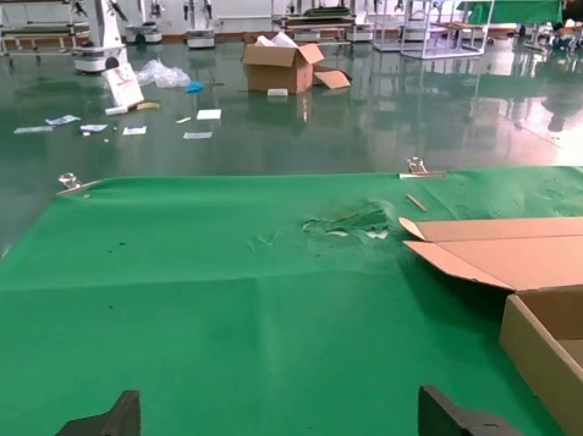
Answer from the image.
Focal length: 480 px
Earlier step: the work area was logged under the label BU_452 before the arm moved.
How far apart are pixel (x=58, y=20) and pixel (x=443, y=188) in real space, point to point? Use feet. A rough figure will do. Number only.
18
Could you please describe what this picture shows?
A green covering held by metal clips fills the foreground, with an open cardboard box at the right, two dark gripper tips at the bottom edge, and a shiny floor with scattered litter, another box and equipment behind.
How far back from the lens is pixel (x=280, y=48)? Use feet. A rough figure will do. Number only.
13
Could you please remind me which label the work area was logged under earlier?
The work area was logged under the label BU_452.
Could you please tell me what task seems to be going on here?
Possibly clearing up scattered litter
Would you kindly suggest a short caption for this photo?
Robot workspace in a cluttered workshop
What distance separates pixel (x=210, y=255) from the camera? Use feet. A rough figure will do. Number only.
2
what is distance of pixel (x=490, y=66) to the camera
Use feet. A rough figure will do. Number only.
16
